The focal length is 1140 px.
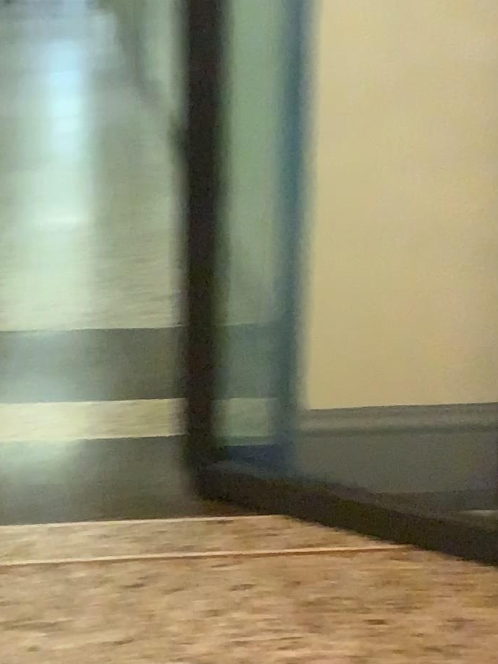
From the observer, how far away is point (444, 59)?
9.61ft

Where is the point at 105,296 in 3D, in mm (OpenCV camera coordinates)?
(-591, -145, 4694)

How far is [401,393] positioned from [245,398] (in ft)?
1.43

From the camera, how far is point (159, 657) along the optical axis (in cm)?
245

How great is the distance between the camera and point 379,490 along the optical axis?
3.22m

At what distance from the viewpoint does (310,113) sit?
9.56ft

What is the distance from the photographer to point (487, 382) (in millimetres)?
3201

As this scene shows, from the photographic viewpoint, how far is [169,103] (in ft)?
9.42

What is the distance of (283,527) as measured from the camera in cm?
300

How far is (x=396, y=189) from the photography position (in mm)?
3025

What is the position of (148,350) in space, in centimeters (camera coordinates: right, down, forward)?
(-36, 7, 416)

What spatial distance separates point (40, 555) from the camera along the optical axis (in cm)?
283

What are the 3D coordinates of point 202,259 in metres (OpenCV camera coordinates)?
(-0.12, -0.19, 2.93)
